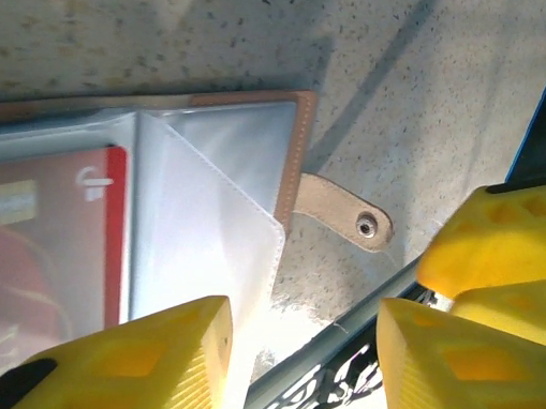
Prompt: If the red credit card at pixel (39, 222) and the tan strap at pixel (323, 200) swapped places, which one would move rightward in the picture, the red credit card at pixel (39, 222) or the tan strap at pixel (323, 200)?
Response: the red credit card

Prompt: Would light from a torch held at the tan strap at pixel (323, 200) have to travel right or left across the picture to reach the red credit card at pixel (39, 222)?
Response: left

Prompt: Would it be incorrect to say the red credit card at pixel (39, 222) sits farther from the lens than the tan strap at pixel (323, 200)?
Response: yes

Prompt: Suppose a cable pulls the red credit card at pixel (39, 222) and the tan strap at pixel (323, 200) toward the lens at the same speed. Does the red credit card at pixel (39, 222) arrive first?
Response: yes

